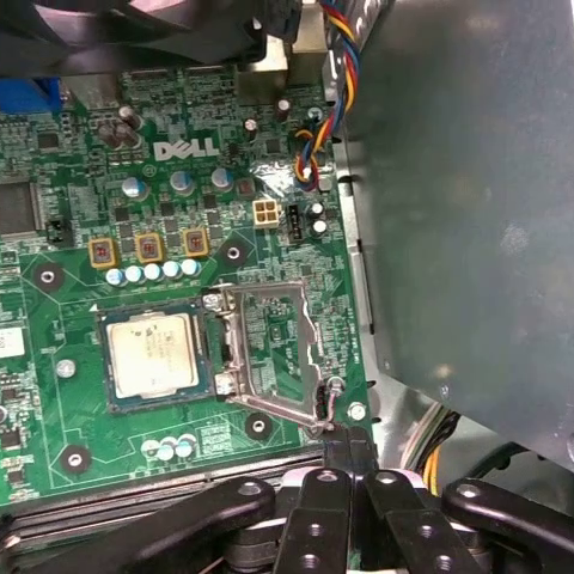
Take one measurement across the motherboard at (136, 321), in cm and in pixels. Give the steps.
Physical span ≈ 15.6 cm
Edges: (109, 107), (156, 477)
Span in pixels = √((156 − 109)² + (477 − 107)²) = 373 px
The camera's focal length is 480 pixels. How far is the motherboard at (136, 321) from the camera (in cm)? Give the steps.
Distance from the camera = focal length × physical span ÷ span in pixels = 480 × 15.6 ÷ 373 = 20.1 cm
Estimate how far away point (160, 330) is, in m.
0.19
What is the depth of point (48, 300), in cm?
19.1
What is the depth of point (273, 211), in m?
0.20
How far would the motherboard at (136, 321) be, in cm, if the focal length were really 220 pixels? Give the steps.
Distance from the camera = focal length × physical span ÷ span in pixels = 220 × 15.6 ÷ 373 = 9.2 cm
